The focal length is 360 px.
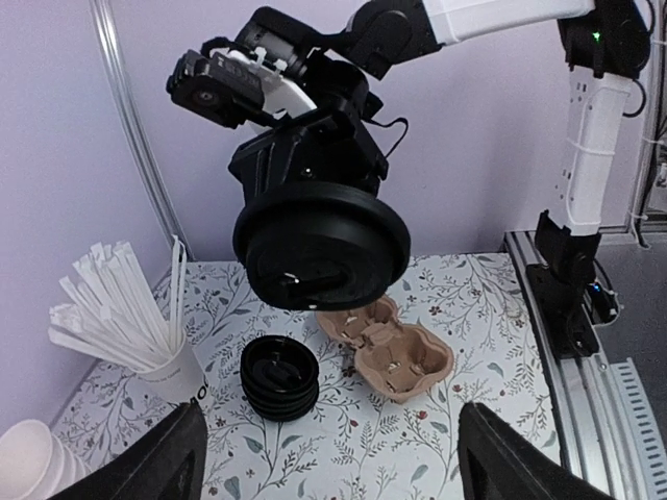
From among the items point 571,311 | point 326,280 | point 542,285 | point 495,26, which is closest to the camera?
point 326,280

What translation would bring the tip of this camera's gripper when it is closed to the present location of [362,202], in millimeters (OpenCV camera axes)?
(13, -70, 55)

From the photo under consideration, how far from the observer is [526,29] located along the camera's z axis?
44.5cm

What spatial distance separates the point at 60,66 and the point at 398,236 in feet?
2.266

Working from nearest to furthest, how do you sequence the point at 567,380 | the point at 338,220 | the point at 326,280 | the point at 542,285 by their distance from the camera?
the point at 338,220
the point at 326,280
the point at 567,380
the point at 542,285

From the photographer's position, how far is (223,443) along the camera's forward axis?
0.376 metres

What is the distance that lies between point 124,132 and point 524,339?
0.829 metres

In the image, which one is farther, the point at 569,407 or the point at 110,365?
the point at 110,365

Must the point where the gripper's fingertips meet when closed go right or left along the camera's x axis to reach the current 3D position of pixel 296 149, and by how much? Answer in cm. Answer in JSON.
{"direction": "left", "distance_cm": 2.1}

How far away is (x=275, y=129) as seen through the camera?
0.745 ft

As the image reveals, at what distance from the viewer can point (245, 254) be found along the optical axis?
0.554 ft

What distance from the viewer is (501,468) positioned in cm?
6.5

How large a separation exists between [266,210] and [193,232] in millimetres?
710

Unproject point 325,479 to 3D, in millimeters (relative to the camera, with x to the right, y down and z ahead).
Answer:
(-5, 249, 322)

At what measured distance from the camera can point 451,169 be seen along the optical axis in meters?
0.604

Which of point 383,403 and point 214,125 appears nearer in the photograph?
point 383,403

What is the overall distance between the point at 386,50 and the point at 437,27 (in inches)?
1.92

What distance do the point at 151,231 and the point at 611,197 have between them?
3.201 ft

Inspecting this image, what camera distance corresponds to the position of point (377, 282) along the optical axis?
17.3 cm

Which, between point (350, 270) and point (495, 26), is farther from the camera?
point (495, 26)

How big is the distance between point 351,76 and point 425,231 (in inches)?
17.65

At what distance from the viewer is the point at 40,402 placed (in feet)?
1.352

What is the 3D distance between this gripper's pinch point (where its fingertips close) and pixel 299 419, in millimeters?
343

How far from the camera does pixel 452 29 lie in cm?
24.6

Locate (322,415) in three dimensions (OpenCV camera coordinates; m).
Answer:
(-0.010, 0.205, 0.396)

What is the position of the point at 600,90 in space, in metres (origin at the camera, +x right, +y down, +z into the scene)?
(0.276, -0.158, 0.266)

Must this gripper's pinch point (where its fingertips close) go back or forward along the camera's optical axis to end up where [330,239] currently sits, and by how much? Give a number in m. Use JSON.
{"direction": "forward", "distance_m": 0.054}
